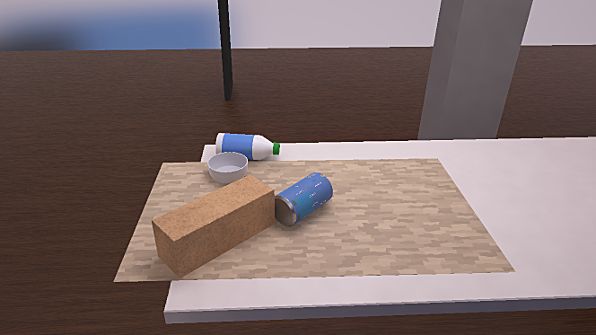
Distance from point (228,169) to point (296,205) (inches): 11 inches
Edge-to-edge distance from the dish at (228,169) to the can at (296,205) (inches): 5 inches
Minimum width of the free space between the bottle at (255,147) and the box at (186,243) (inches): 7 inches
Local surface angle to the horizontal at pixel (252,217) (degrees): 90°
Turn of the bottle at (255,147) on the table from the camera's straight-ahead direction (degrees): 85°
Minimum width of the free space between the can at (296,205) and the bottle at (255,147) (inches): 6 inches
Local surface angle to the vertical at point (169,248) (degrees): 0°
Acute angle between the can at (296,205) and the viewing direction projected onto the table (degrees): 40°
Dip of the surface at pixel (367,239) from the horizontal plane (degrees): 0°
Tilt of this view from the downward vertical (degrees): 59°
